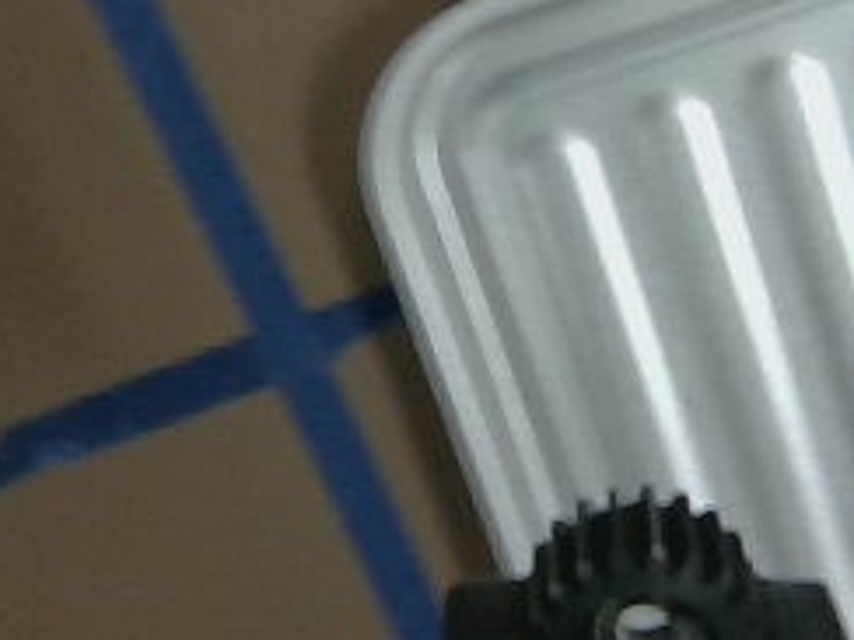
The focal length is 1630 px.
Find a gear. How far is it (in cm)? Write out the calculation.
Position in the image: (645, 617)
Opposite edges: (530, 630), (763, 612)
Apparent span = √((763 − 530)² + (630 − 612)²) = 234 px
Physical span ≈ 2.1 cm
Depth = focal length × physical span / apparent span = 1630 × 2.1 / 234 = 14.6 cm
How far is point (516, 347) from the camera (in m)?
0.28
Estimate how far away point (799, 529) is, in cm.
29.1
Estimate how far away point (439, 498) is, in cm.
28.5
